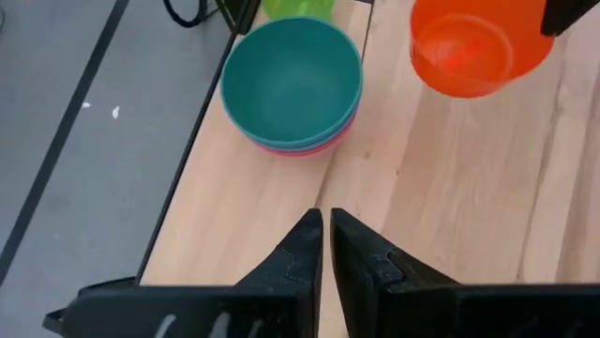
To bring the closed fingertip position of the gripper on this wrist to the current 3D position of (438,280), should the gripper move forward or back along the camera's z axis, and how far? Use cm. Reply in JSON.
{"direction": "back", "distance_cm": 4.9}

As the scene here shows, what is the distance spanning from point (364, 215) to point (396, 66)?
0.792 feet

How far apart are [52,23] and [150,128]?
84.0 centimetres

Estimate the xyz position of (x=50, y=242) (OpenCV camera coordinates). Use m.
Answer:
(-1.163, 0.325, 1.383)

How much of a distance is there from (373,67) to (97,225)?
144.2cm

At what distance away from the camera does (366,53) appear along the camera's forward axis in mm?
489

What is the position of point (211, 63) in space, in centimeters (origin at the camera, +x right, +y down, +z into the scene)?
(-43.5, -51.9, 144.5)

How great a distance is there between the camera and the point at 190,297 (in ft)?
0.112

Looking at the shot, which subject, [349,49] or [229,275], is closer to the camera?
[349,49]

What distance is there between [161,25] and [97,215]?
0.971 meters

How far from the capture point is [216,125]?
444 mm

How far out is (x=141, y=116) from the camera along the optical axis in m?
1.443

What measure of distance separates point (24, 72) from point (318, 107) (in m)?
1.918

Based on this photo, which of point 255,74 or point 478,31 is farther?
point 255,74

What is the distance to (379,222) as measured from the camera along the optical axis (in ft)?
1.442

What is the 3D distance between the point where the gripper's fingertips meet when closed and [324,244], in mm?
337

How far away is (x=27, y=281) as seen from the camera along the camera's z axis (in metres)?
1.361

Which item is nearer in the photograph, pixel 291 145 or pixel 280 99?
pixel 291 145

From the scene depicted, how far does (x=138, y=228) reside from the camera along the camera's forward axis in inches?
53.36

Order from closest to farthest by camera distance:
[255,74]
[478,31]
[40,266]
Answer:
1. [478,31]
2. [255,74]
3. [40,266]

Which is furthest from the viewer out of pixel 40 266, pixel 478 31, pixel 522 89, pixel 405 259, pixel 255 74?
pixel 40 266

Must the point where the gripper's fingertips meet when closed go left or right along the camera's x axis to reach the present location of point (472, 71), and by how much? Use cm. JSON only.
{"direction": "right", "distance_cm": 15.5}

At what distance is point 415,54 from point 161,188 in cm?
134.3

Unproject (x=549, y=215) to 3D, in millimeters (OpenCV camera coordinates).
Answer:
(344, 60, 417)

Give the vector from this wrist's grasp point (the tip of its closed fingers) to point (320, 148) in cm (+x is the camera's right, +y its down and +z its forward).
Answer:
(0.9, -4.5, 22.4)

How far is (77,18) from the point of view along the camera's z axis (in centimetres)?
157.1

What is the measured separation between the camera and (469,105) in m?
0.457
